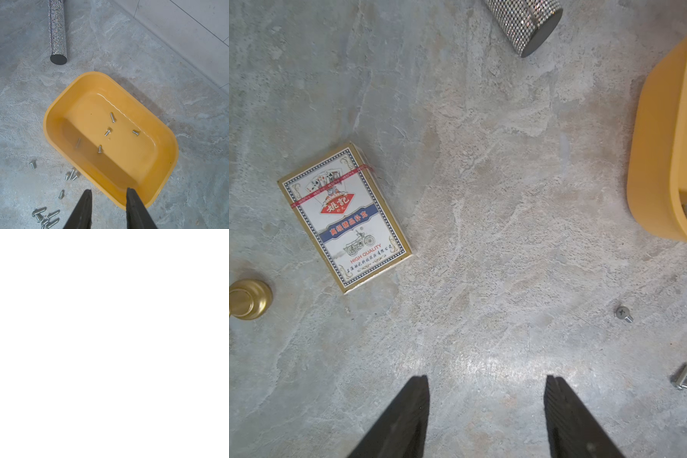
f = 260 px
Question: which is deeper the playing-card pack located at [344, 216] or point [678, 150]
Answer: The playing-card pack located at [344, 216]

Question: What's the straight distance from the box located at [651, 159] over to point [406, 391]? Round it.
Answer: About 8 inches

Question: Find the depth of the box located at [651, 159]. Round it.
Answer: About 7 inches

Question: Point [406, 391] further away than point [530, 186]? Return a boolean.
Answer: False

Question: Can you tell how far point [346, 115] is from the camera? Round it.
Answer: About 8 inches

Question: Let me check the distance from point [505, 88] to the playing-card pack located at [344, 216]. Round it.
Answer: About 6 inches

Question: Give me the direct distance from point [244, 353] to point [655, 94]. Round it.
Answer: About 14 inches

